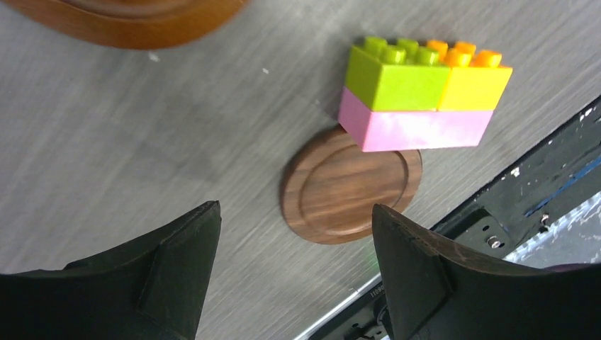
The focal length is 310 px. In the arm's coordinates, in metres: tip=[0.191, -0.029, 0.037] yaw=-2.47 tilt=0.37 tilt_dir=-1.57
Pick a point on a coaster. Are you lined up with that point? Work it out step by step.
Coaster: pixel (339, 180)
Spot straight below the gripper: (286, 182)
Gap right in the image: about 0.031 m
Gap up in the image: about -0.004 m
Image right, in the arm's axes = (cos(yaw), sin(yaw)) = (cos(-2.47), sin(-2.47)) = (-0.783, -0.622)
Image up, in the arm's axes = (-sin(yaw), cos(yaw)) = (0.622, -0.783)
Move = gap right * image right + gap up * image up = 0.031 * (-0.783, -0.622) + (-0.004) * (0.622, -0.783) = (-0.027, -0.016) m
New position = tip + move = (0.191, -0.029) + (-0.027, -0.016) = (0.164, -0.045) m
Distance to move = sqrt((-0.027)^2 + (-0.016)^2) = 0.031 m
Lined up (within 0.02 m)? 0.031 >= 0.02, so no
